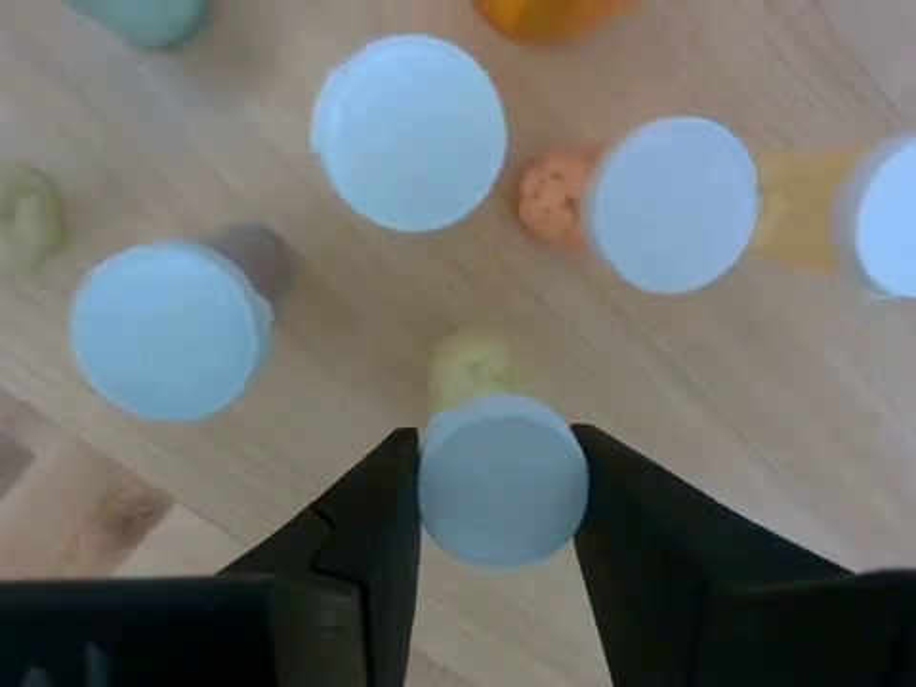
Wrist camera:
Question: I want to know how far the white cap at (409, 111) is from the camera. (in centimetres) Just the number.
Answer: 8.6

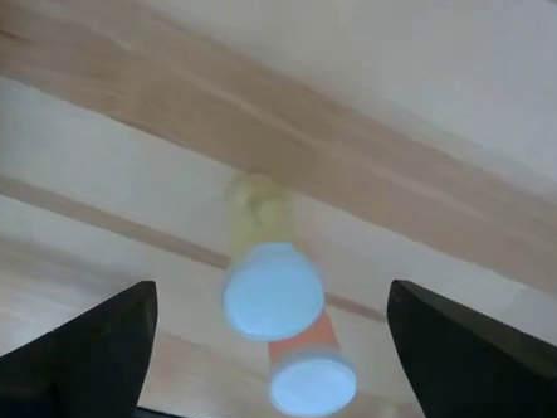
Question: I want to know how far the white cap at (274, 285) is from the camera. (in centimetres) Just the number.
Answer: 10.6

